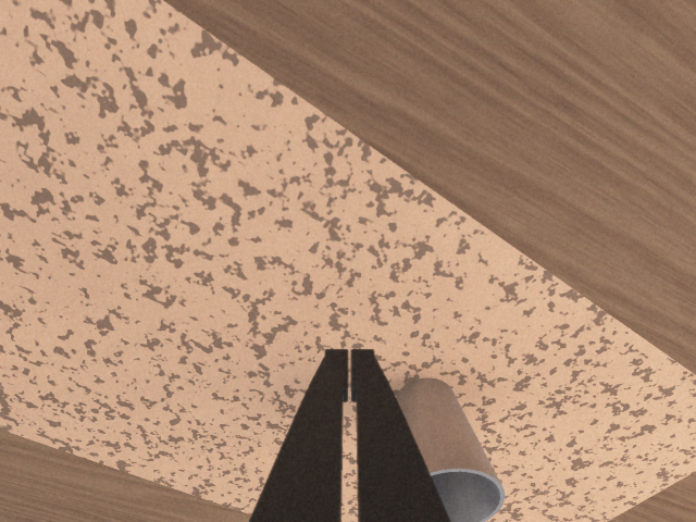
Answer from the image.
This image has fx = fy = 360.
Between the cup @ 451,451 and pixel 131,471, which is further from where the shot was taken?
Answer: pixel 131,471
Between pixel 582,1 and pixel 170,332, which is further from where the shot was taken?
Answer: pixel 170,332
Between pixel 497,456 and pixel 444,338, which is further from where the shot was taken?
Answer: pixel 497,456
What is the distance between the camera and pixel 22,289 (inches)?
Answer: 10.3
